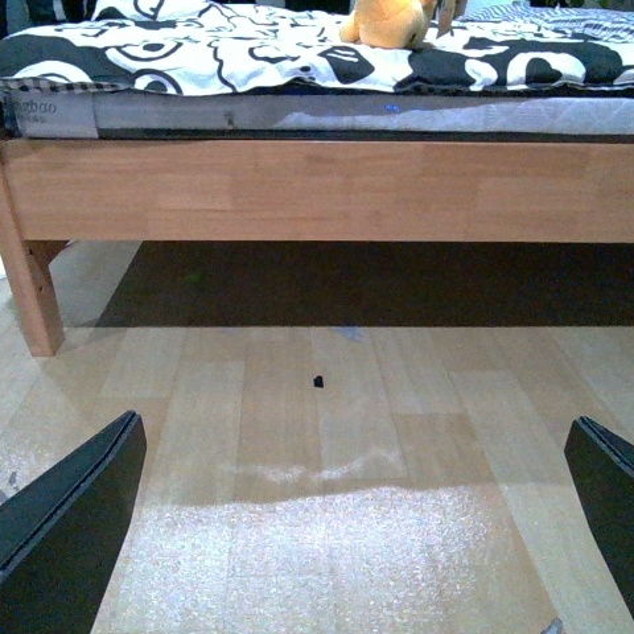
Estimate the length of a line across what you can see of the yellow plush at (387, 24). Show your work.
Actual size ≈ 13.7 cm
Edge pixels: (342, 24), (428, 24)
Size in the image = 428 - 342 = 86 px
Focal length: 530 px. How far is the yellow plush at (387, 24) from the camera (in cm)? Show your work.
Distance from the camera = focal length * actual size / size in the image = 530 * 13.7 / 86 = 84.4 cm
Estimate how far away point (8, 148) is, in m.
0.78
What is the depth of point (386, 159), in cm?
81.2
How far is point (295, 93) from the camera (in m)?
0.77
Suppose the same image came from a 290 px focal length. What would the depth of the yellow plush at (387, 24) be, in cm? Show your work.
Distance from the camera = focal length * actual size / size in the image = 290 * 13.7 / 86 = 46.2 cm
